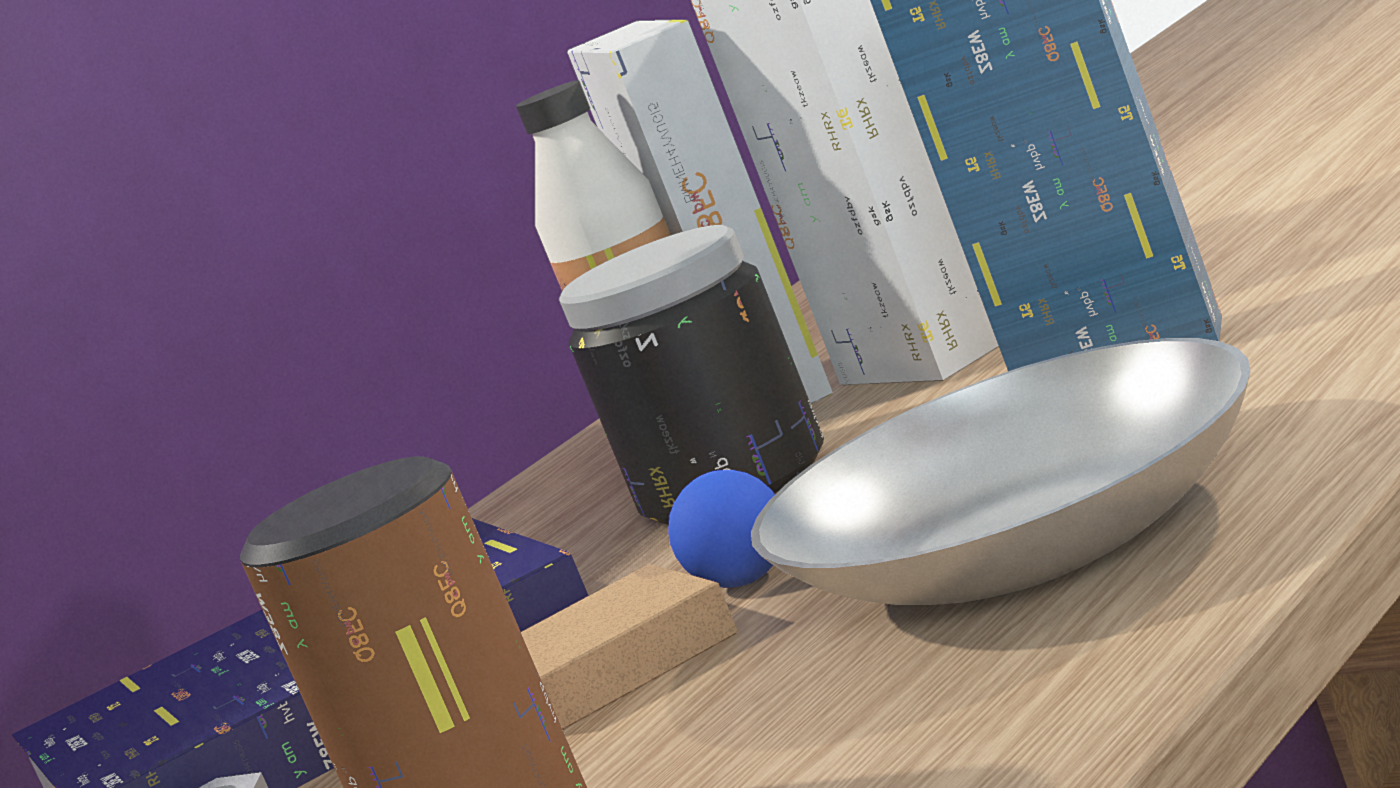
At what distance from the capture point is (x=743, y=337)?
1029 millimetres

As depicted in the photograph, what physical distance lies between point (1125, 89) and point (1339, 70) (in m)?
0.463

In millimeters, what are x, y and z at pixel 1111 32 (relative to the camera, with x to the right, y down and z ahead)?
(155, -136, 977)

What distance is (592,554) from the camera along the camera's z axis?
3.478ft

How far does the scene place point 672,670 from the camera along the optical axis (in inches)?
34.90

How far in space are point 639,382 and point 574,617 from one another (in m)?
0.140

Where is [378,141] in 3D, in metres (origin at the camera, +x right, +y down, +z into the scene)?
(-0.192, -0.151, 1.546)

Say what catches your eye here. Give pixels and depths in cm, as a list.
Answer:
- bowl (1009, 475): 92.0 cm
- box (625, 638): 87.9 cm

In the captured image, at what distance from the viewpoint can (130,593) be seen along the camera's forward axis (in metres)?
1.373

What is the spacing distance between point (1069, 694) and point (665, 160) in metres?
0.445

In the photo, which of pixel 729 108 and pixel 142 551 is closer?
pixel 142 551

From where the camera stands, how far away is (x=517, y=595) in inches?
37.35

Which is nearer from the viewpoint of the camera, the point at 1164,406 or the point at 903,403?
the point at 1164,406

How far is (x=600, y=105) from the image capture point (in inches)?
46.35

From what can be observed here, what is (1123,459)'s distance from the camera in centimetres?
89.5

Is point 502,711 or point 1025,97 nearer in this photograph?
point 502,711

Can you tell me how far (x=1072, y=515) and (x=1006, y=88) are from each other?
26.0 cm

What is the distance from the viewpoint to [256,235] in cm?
146.8
